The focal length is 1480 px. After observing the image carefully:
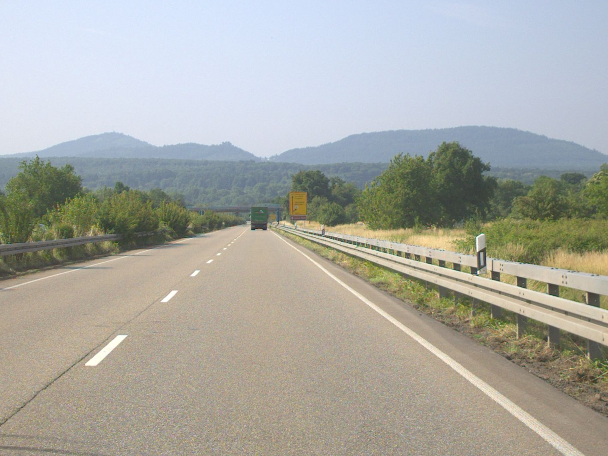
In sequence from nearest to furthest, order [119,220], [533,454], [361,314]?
1. [533,454]
2. [361,314]
3. [119,220]

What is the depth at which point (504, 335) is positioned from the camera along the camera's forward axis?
786 inches

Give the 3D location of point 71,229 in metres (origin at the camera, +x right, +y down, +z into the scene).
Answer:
(-8.95, 0.05, 56.78)

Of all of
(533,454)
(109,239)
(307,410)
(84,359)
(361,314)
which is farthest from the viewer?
(109,239)

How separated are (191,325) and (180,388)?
7.49 meters

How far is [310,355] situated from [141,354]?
1.87 meters

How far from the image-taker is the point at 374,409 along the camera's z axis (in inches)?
464

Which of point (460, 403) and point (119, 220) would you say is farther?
point (119, 220)

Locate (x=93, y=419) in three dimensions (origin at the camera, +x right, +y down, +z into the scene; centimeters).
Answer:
(-158, 143, 1110)

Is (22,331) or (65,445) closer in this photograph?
(65,445)

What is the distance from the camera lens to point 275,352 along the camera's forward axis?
1677 centimetres

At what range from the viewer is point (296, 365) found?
15231 millimetres

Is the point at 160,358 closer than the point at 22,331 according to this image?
Yes

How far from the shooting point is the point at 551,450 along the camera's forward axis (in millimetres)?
9828

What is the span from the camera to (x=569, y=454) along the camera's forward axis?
377 inches

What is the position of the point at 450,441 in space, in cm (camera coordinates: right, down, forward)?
(100, 145, 1013)

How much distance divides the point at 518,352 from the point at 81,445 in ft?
26.1

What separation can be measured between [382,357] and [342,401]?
12.7ft

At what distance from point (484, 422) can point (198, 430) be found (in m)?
2.15

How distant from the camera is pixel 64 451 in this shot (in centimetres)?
965

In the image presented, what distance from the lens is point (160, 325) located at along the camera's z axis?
20593 mm

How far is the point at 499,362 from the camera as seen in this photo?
15479 millimetres

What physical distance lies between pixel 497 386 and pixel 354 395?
152 centimetres
